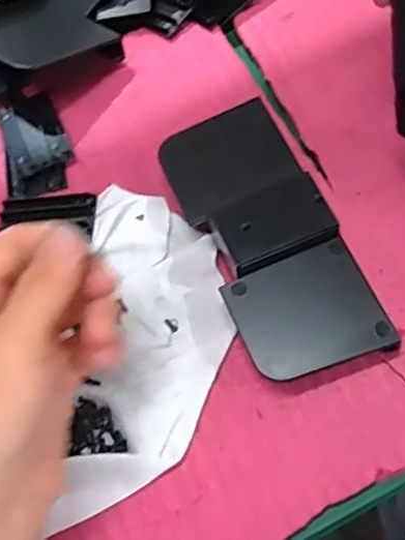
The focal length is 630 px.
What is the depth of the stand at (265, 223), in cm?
34.1
